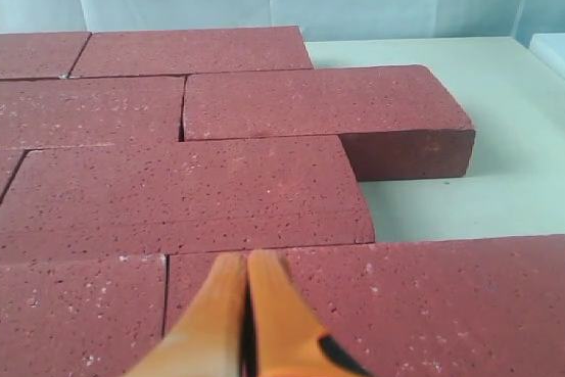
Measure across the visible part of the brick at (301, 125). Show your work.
Physical size ≈ 22.9 cm
Edges: (184, 130), (469, 120)
Size in pixels = sqrt((469 - 184)^2 + (130 - 120)^2) = 285 px
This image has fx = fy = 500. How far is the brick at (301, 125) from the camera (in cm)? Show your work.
Depth = focal length * physical size / size in pixels = 500 * 22.9 / 285 = 40.2 cm
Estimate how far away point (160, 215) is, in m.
0.319
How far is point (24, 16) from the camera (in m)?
0.667
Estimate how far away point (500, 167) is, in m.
0.438
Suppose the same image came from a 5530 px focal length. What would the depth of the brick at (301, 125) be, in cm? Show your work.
Depth = focal length * physical size / size in pixels = 5530 * 22.9 / 285 = 444.3 cm
